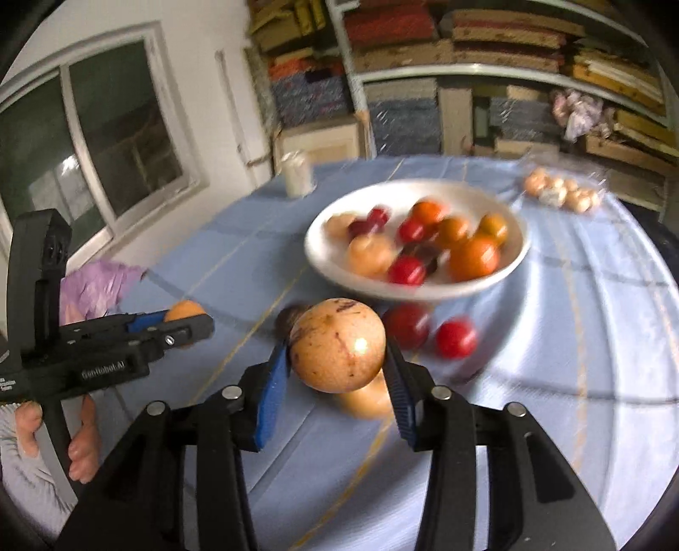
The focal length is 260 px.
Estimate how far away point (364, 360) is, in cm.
10.2
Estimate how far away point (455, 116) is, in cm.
105.4
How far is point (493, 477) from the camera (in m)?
0.049
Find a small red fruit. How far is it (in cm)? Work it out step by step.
Pixel: (406, 270)
Edge pixels: (389, 268), (426, 273)
Apparent size = sqrt((426 - 389)^2 + (273 - 268)^2) = 37 px
Physical size: about 3.2 cm
Depth = focal length * physical size / apparent size = 260 * 3.2 / 37 = 22.5 cm
